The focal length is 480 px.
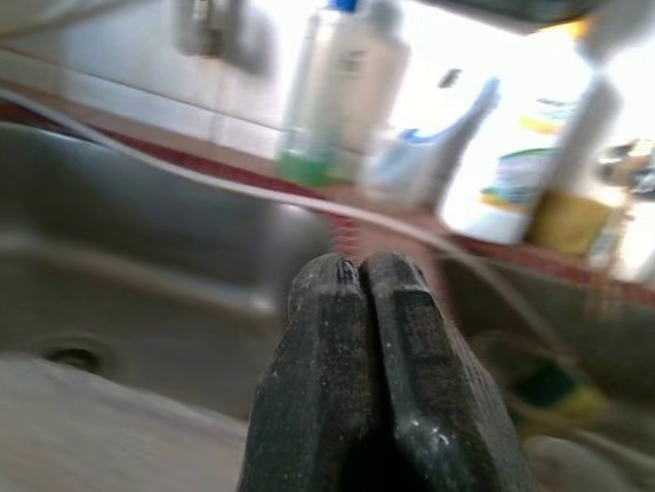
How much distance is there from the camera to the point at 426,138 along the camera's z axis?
480mm

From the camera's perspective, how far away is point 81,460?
0.483 ft

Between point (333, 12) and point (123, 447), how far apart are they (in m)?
0.428

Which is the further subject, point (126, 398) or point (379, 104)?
point (379, 104)

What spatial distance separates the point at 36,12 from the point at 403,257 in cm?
60.9

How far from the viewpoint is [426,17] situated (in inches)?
19.86

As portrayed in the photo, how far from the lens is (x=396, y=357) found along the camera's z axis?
0.214ft

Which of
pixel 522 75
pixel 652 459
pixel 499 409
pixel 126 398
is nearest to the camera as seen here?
pixel 499 409

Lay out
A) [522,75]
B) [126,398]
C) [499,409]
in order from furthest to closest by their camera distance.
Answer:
[522,75] > [126,398] > [499,409]

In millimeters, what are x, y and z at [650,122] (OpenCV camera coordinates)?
(351, -134, 528)

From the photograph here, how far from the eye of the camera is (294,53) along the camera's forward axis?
529mm

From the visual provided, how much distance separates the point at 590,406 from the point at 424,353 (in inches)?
18.35

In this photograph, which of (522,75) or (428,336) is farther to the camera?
(522,75)

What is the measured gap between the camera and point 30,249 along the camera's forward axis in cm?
51.9

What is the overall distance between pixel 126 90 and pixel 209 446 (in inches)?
19.80

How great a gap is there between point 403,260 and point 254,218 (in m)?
0.419

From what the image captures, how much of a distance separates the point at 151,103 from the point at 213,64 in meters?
0.091

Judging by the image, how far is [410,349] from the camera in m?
0.065

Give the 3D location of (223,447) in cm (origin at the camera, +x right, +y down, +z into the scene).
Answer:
(-3.7, 7.2, 17.0)

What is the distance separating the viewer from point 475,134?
0.495 meters

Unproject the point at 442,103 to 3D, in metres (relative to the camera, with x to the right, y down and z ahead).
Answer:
(0.107, -0.133, 0.447)

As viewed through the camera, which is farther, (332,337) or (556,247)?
(556,247)

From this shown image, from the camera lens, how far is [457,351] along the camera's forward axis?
67mm
